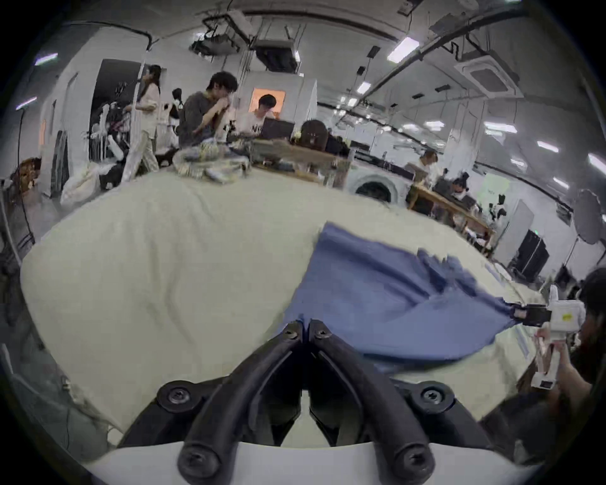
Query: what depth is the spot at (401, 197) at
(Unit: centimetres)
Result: 141.7 centimetres.
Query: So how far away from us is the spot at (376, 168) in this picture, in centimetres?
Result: 130.0 centimetres.
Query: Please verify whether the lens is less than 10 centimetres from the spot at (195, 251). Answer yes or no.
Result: No.
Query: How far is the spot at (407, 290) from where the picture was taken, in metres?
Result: 0.314 metres.
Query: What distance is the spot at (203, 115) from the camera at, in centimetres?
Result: 103.3 centimetres.
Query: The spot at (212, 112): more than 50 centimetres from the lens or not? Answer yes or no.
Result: Yes.
